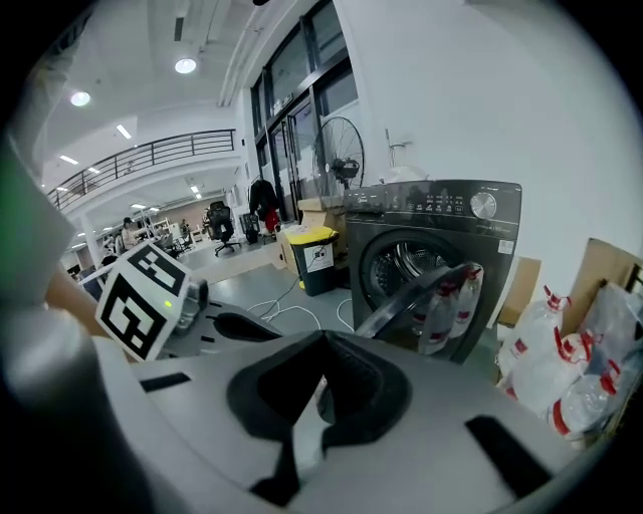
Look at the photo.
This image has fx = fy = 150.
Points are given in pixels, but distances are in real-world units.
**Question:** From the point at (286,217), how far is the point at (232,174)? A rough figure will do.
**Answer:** 3.6 m

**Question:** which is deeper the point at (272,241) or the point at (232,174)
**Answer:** The point at (232,174)

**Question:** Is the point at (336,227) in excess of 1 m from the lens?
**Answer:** Yes

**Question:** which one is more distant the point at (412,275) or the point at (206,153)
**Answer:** The point at (206,153)

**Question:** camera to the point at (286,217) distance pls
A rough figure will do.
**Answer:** 3.4 m

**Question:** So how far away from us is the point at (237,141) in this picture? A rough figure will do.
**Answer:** 3.7 m

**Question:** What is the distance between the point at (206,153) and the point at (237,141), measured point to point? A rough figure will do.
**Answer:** 1.1 m

